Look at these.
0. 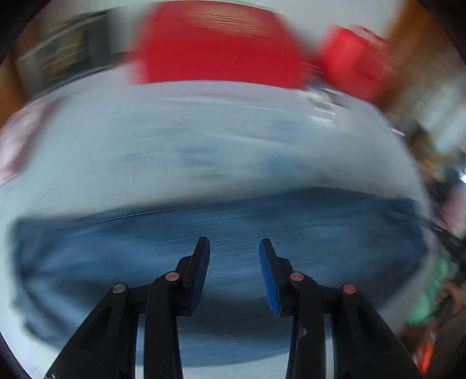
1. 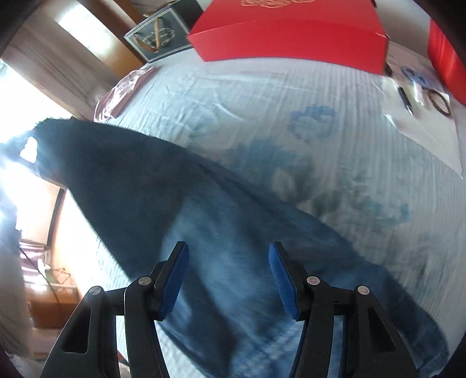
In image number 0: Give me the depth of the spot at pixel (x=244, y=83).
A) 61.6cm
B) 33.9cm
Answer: B
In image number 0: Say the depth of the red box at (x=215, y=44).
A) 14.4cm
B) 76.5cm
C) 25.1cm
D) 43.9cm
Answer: C
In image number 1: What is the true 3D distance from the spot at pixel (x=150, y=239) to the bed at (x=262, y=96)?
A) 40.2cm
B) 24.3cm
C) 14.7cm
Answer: B
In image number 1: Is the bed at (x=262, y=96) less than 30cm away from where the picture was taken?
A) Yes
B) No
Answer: A
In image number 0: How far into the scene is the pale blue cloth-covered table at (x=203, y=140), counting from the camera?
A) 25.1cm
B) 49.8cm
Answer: A
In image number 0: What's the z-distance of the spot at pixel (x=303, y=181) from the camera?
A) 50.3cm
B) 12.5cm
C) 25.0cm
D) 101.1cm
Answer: C
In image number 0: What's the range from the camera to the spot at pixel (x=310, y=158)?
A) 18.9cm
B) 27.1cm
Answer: B
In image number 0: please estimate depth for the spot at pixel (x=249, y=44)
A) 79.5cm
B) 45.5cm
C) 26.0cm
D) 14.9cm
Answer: C
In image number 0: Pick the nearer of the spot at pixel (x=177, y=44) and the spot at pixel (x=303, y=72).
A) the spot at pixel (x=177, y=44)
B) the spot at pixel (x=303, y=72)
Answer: A
